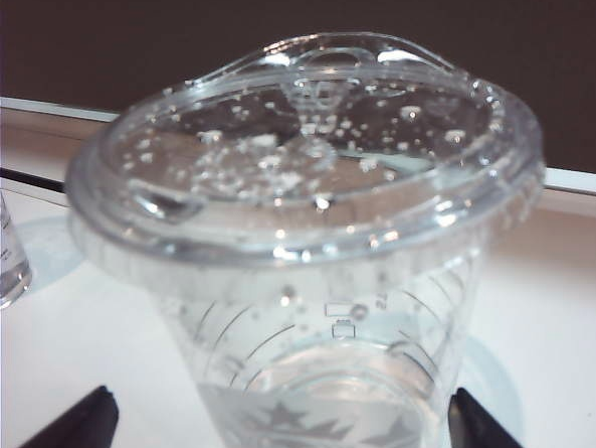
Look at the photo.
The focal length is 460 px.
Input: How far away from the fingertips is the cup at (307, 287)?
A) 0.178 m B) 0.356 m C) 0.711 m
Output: A)
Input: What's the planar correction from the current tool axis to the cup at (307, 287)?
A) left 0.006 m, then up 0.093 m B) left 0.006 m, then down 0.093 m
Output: B)
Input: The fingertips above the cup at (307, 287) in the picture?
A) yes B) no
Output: B)
